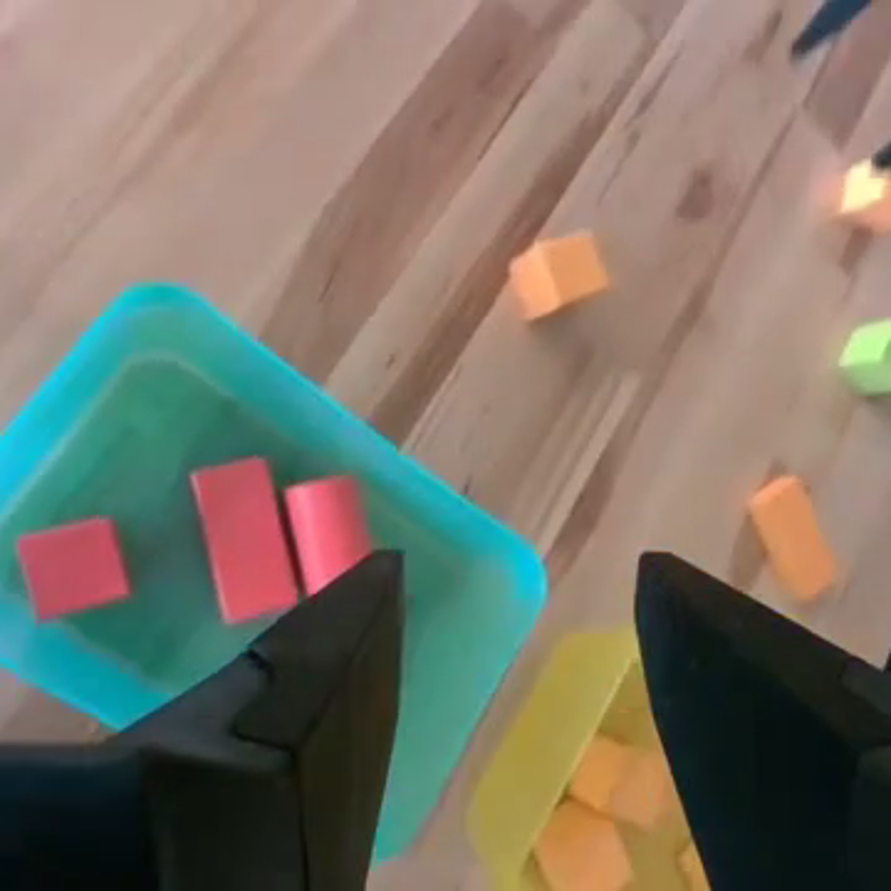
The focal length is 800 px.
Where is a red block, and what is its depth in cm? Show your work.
Pixel: (73, 565)
Endpoints: (62, 526), (83, 610)
Size in the image = sqrt((83 - 62)^2 + (610 - 526)^2) = 87 px
Actual size: about 3.0 cm
Depth = focal length * actual size / size in the image = 800 * 3.0 / 87 = 27.6 cm
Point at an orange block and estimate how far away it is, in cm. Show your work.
Pixel: (783, 506)
Endpoints: (769, 482), (819, 596)
Size in the image = sqrt((819 - 769)^2 + (596 - 482)^2) = 124 px
Actual size: about 6.8 cm
Depth = focal length * actual size / size in the image = 800 * 6.8 / 124 = 43.9 cm
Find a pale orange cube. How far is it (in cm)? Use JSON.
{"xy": [882, 196], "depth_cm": 46.2}
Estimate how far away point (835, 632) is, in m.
0.458
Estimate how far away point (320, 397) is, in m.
0.280
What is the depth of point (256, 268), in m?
0.341
